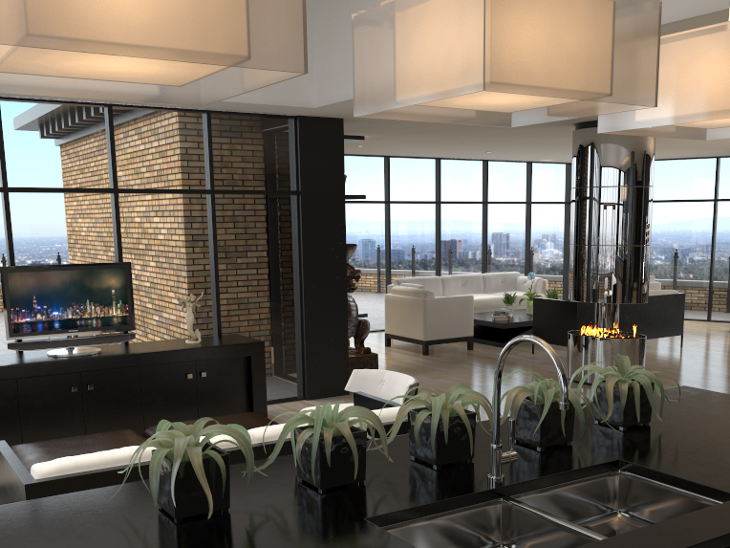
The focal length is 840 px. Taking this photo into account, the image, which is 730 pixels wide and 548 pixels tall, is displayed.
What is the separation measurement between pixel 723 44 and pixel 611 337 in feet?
22.3

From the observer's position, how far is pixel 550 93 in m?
1.92

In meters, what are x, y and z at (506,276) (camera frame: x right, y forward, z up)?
(2.43, 14.43, -0.05)

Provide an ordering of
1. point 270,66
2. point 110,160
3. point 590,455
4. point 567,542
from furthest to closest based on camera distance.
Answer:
point 110,160, point 590,455, point 567,542, point 270,66

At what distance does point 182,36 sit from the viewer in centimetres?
149

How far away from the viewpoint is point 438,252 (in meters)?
14.1

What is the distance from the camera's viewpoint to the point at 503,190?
48.4 ft

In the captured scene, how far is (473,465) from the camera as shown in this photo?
7.90 feet

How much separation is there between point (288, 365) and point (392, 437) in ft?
19.8

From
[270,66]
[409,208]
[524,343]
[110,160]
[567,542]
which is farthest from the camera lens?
[409,208]

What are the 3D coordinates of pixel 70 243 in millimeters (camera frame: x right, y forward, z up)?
(-2462, 7282, 242)

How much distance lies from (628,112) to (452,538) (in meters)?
1.41

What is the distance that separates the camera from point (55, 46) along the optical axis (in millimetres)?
1388

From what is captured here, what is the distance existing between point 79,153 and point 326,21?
7.64 ft

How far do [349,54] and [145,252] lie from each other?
245cm

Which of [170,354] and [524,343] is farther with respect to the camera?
[524,343]

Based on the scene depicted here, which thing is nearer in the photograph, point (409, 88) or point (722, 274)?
point (409, 88)

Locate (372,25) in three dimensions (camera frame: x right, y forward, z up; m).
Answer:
(0.02, 2.19, 0.61)

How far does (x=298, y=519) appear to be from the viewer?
1988 mm

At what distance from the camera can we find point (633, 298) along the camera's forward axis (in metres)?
8.60

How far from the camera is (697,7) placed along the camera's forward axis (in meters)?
4.21

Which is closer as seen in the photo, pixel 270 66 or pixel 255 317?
pixel 270 66

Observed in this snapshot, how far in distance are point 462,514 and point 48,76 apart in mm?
1398
